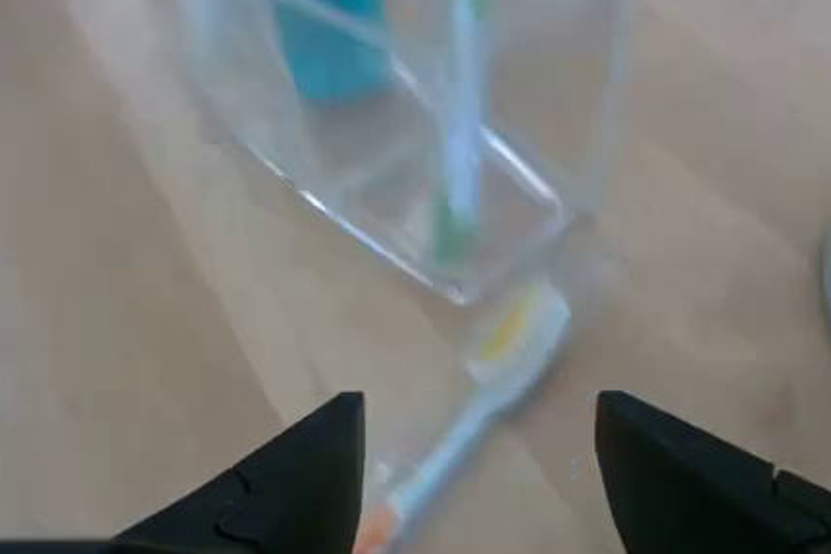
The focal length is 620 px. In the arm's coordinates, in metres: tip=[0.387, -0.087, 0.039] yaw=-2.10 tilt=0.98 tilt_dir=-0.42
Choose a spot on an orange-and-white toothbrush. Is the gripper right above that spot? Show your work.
Orange-and-white toothbrush: pixel (456, 431)
Going straight down, the gripper lands at: (493, 487)
Error right in the image ≈ -0.008 m
Error up in the image ≈ 0.013 m
Image right, in the arm's axes = (cos(yaw), sin(yaw)) = (cos(-2.10), sin(-2.10)) = (-0.505, -0.863)
Image up, in the arm's axes = (-sin(yaw), cos(yaw)) = (0.863, -0.505)
Move = error right · image right + error up · image up = -0.008 · (-0.505, -0.863) + 0.013 · (0.863, -0.505) = (0.015, 0.000) m
Goal = tip + move = (0.387, -0.087) + (0.015, 0.000) = (0.402, -0.087) m
Distance to move = √(0.015² + 0.000²) = 0.015 m
Lined up (within 0.02 m)? 0.015 < 0.02, so yes
